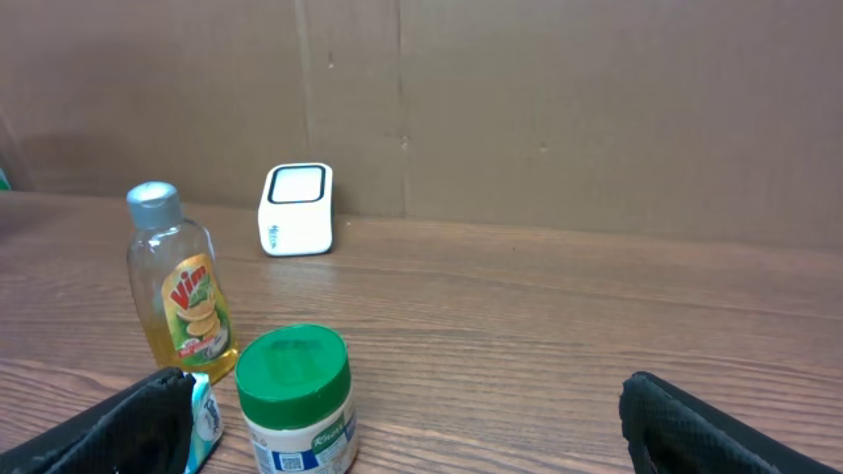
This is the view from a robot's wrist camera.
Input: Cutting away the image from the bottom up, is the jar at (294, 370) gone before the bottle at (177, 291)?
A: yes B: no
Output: A
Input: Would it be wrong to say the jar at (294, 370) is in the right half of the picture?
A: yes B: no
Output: A
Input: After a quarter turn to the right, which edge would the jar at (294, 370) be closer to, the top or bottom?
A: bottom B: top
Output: B
